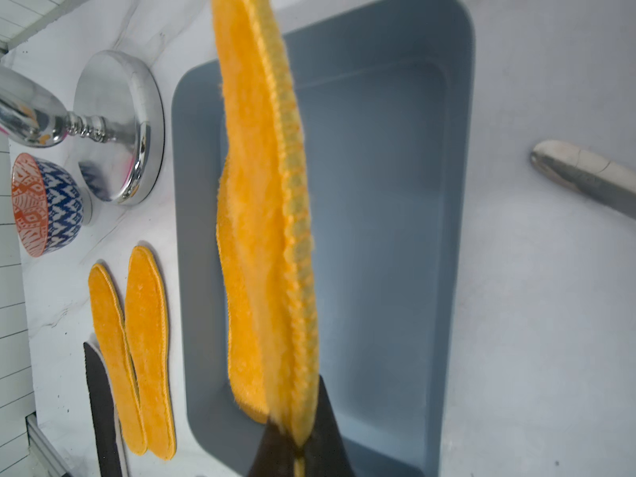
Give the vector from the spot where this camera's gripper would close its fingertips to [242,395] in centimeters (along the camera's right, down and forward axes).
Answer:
(-6.2, 7.8, 13.6)

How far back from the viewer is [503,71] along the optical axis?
0.14 m

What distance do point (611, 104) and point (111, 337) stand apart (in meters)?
0.48

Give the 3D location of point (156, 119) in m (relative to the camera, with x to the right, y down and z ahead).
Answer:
(-0.156, -0.106, 0.247)

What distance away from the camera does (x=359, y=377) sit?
184mm

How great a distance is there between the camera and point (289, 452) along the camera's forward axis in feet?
0.20

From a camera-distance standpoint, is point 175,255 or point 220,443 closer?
point 220,443

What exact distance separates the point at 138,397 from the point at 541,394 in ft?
1.33

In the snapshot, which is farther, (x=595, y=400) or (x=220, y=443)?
(x=220, y=443)

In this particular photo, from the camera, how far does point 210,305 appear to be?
0.734ft

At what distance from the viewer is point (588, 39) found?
0.12 metres

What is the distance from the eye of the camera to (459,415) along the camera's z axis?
6.29 inches

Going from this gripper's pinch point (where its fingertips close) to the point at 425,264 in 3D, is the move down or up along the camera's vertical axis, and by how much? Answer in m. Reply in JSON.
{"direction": "up", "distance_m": 0.036}

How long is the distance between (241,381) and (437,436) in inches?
5.96

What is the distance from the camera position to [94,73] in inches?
10.34

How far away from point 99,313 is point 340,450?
0.41 metres

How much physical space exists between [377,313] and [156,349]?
0.26m

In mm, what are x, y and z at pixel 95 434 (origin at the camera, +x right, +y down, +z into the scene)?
(-343, 281, 387)

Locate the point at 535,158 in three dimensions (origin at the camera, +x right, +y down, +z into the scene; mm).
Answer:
(102, -36, 134)

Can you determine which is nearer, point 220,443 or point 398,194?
point 398,194

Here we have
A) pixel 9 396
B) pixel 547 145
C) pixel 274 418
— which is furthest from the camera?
pixel 9 396

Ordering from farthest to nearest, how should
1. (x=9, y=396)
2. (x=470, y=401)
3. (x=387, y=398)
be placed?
1. (x=9, y=396)
2. (x=387, y=398)
3. (x=470, y=401)

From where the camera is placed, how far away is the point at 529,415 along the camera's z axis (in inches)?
5.74

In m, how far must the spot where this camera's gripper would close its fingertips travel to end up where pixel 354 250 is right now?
0.10

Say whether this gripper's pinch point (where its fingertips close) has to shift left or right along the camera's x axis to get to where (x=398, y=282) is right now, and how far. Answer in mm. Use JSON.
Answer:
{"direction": "right", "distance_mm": 54}

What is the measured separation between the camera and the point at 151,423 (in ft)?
1.02

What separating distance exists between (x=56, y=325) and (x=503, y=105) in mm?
663
